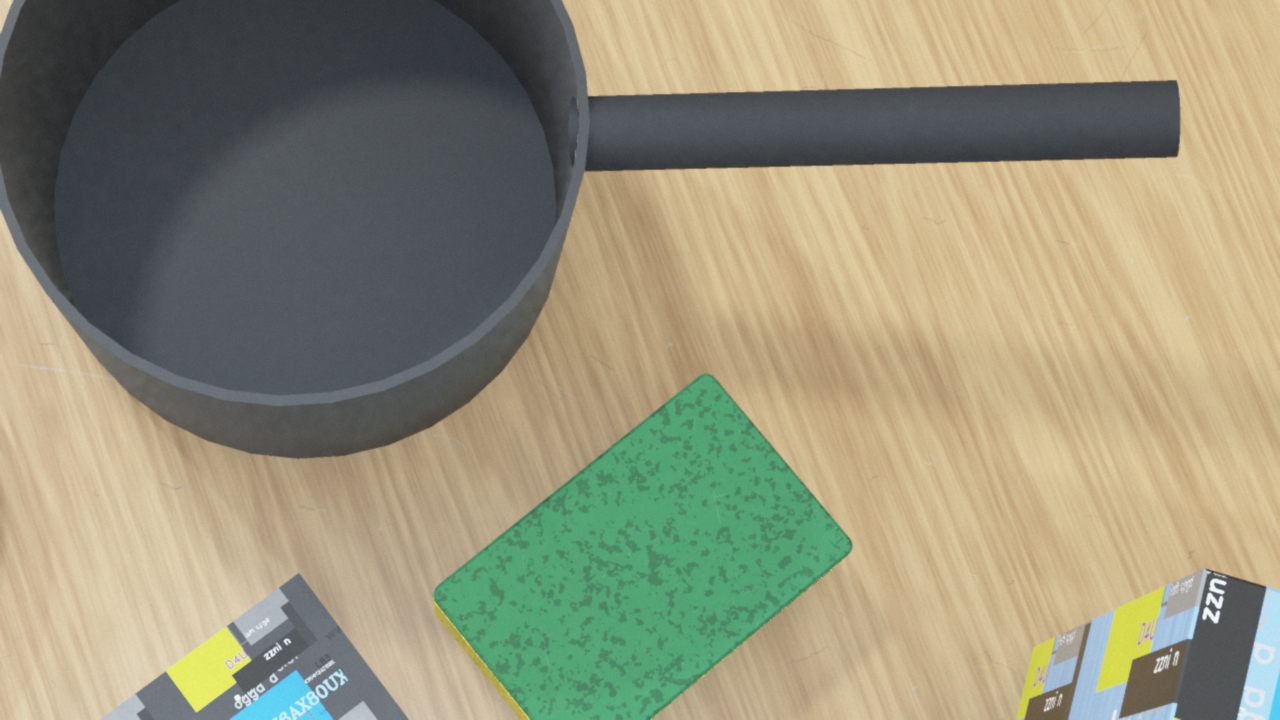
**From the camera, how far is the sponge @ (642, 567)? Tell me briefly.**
74.7 centimetres.

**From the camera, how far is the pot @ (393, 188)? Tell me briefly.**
80.1 centimetres.

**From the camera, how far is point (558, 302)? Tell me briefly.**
80.1 centimetres.

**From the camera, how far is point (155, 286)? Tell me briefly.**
78.8 centimetres.

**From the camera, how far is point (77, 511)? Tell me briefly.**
77.5 centimetres.

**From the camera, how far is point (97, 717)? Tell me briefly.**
76.2 centimetres.

